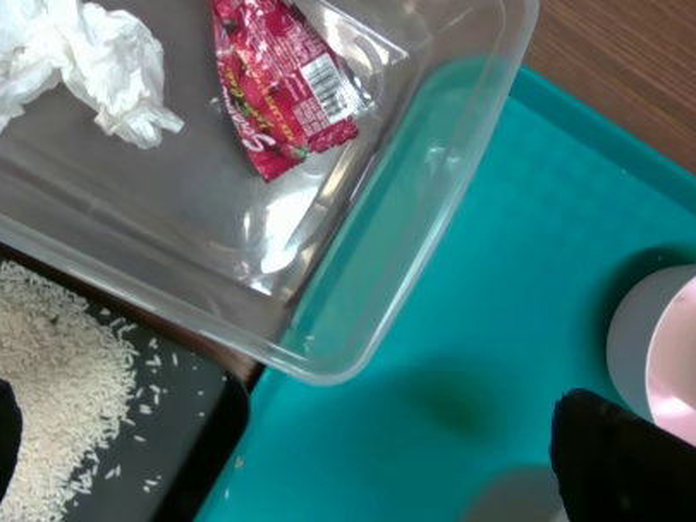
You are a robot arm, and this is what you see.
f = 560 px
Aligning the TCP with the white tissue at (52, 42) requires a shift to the left.
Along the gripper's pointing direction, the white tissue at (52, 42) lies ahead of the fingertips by 6.9in.
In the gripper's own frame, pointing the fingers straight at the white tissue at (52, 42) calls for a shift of 4.0in to the left and 1.3in up.
